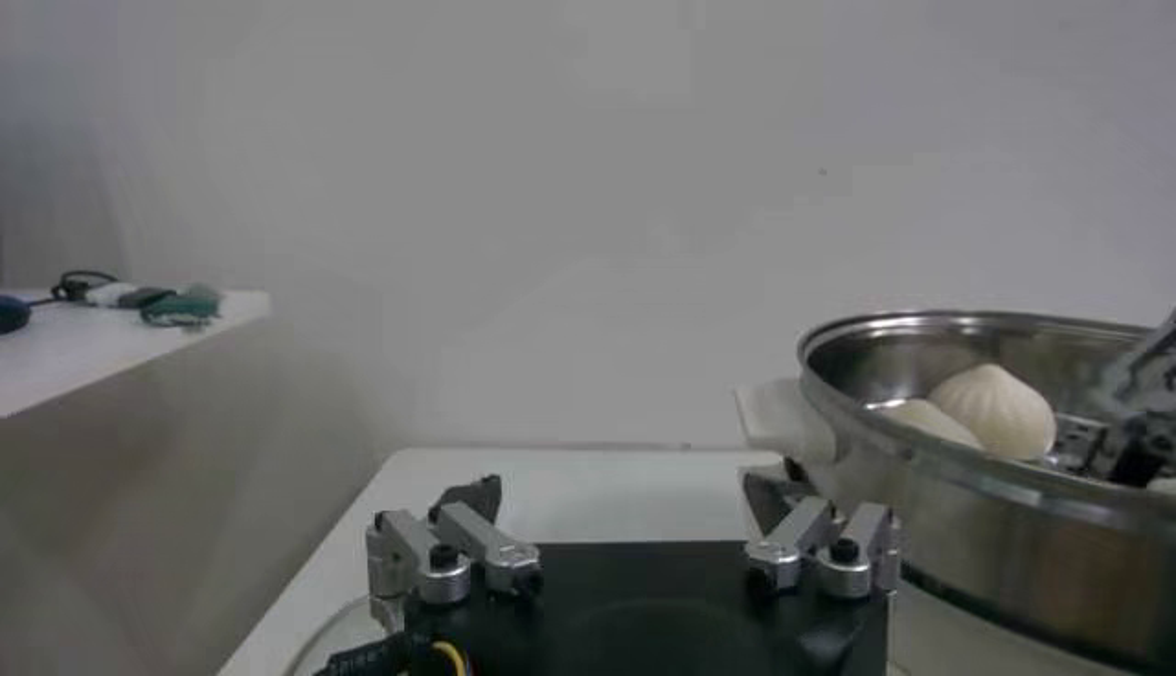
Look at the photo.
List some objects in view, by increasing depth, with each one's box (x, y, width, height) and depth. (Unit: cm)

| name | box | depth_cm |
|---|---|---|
| metal steamer pot | [792, 310, 384, 364] | 22.4 |
| white steamed bun | [878, 399, 105, 51] | 34.2 |
| white steamed bun | [928, 364, 129, 95] | 38.3 |
| black computer mouse | [0, 296, 31, 38] | 47.1 |
| green object | [140, 285, 82, 42] | 50.8 |
| black cable | [51, 270, 68, 31] | 56.7 |

